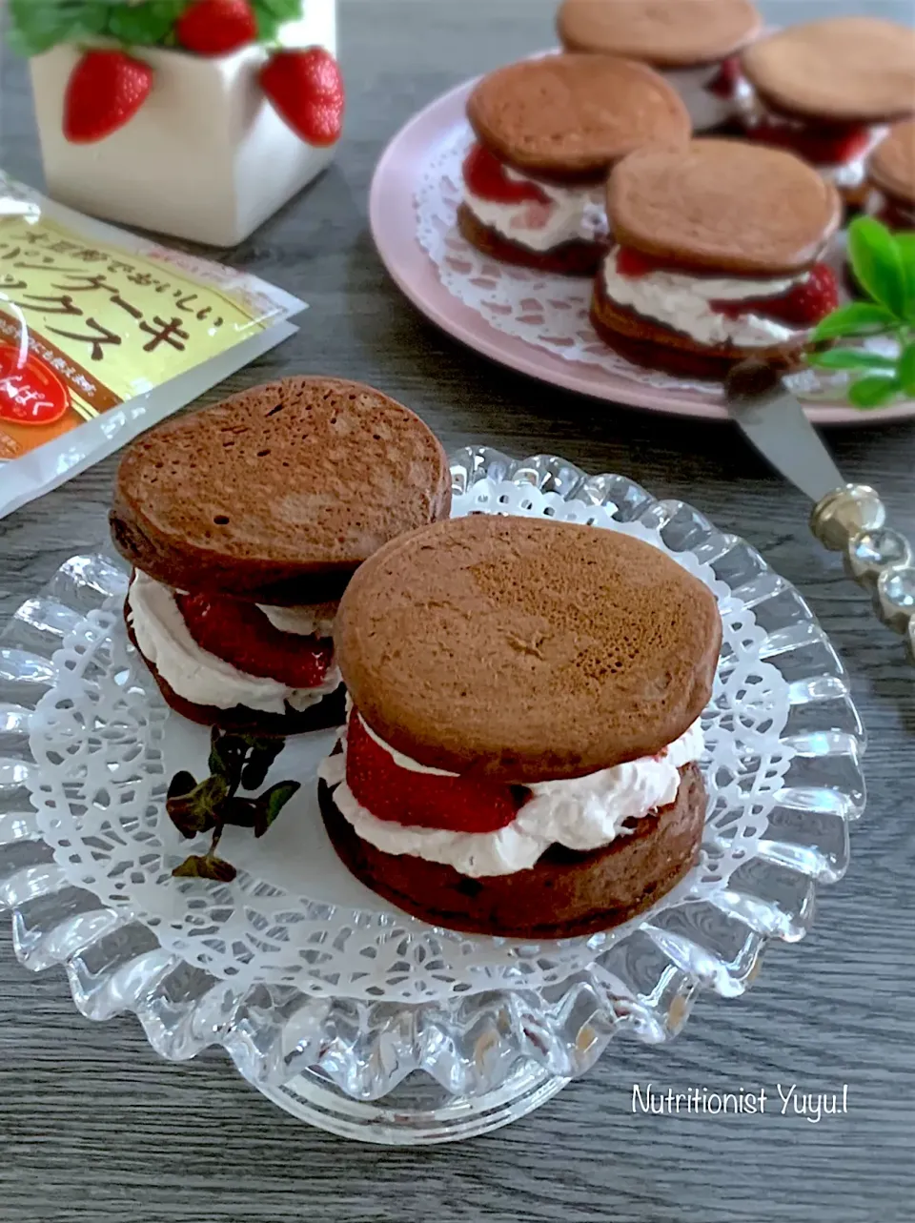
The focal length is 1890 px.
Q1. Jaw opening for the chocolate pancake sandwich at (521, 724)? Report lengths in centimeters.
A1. approximately 8.0 cm

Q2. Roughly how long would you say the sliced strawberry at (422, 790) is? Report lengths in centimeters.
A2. approximately 3.4 cm

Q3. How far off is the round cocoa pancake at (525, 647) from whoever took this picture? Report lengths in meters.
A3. approximately 0.365 m

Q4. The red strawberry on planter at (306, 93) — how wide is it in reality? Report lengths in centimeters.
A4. approximately 2.2 cm

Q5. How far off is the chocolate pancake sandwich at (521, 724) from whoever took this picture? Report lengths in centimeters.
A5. approximately 35.1 cm

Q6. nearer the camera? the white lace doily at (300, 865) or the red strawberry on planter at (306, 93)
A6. the white lace doily

